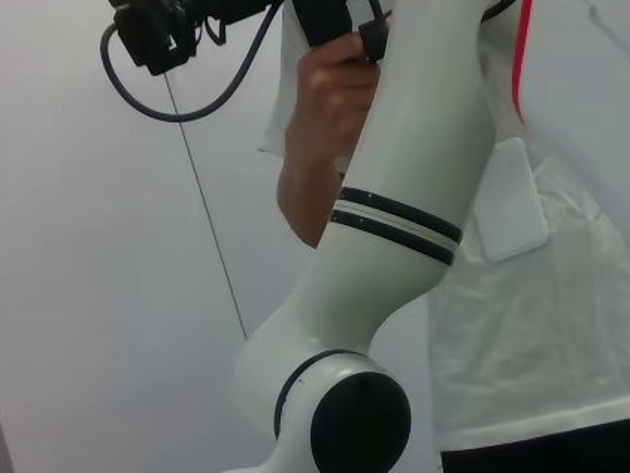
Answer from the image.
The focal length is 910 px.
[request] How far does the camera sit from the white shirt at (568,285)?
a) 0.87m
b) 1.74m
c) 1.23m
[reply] a) 0.87m
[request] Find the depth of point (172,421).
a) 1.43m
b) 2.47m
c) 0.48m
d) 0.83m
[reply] a) 1.43m
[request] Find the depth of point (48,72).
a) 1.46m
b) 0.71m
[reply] a) 1.46m
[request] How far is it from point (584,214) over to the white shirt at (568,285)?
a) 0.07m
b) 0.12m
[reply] a) 0.07m
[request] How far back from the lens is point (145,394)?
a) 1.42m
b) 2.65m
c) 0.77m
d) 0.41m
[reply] a) 1.42m
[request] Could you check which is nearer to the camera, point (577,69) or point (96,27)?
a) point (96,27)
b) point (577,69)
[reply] b) point (577,69)
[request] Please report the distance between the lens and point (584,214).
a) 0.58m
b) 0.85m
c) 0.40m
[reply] b) 0.85m
